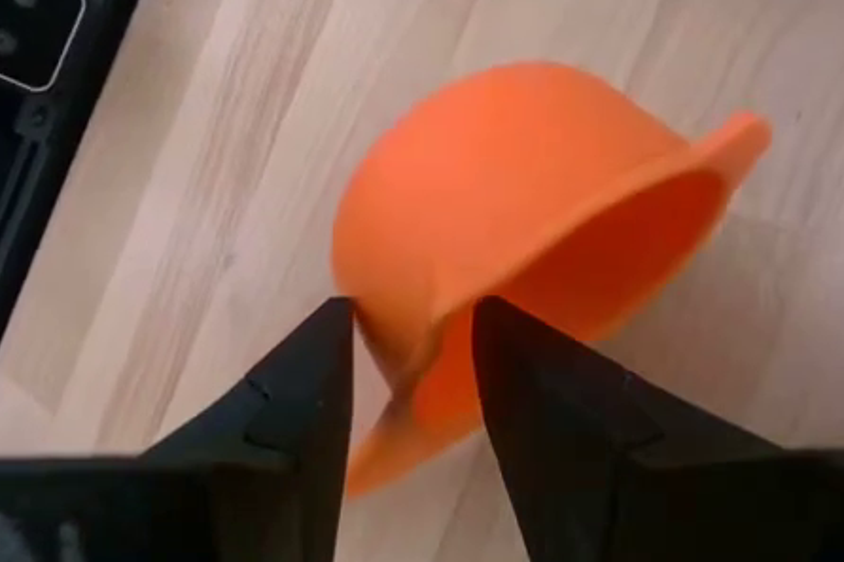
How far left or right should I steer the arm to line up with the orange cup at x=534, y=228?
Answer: right 13 millimetres
